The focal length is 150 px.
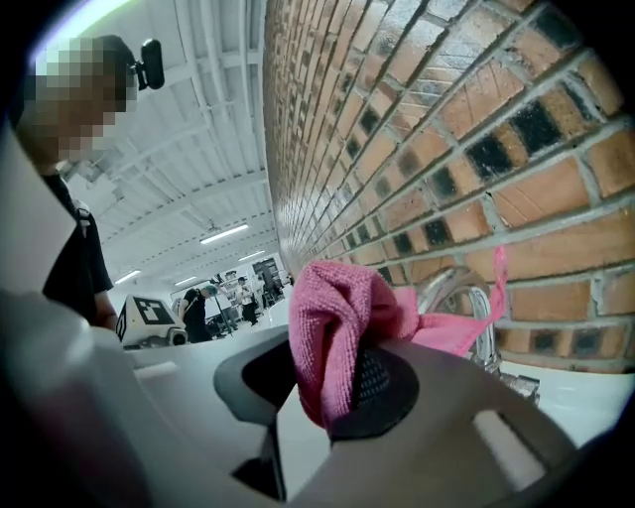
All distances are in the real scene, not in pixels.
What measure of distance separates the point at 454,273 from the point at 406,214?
0.129 meters

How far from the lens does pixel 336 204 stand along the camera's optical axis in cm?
47.2

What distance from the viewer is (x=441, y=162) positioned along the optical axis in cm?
15.2

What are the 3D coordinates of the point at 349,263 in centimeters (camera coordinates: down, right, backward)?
(3.9, 11.1, -53.7)

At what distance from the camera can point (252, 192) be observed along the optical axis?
278.2 cm

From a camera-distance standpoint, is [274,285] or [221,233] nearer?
[221,233]

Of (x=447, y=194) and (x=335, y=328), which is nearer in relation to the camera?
(x=335, y=328)

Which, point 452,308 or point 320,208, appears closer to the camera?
point 452,308

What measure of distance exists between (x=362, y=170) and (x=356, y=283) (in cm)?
31.3

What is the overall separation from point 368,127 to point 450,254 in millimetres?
273

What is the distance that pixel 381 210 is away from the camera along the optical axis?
0.991 feet

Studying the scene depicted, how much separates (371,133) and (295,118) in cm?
46.7

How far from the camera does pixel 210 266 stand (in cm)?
421.1

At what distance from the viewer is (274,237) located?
4693mm

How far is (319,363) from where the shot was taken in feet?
0.239

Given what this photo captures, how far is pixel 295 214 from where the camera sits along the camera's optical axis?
3.610ft

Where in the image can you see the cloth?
(335,321)

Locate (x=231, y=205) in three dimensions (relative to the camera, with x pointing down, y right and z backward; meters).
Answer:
(-0.999, -1.869, -2.854)
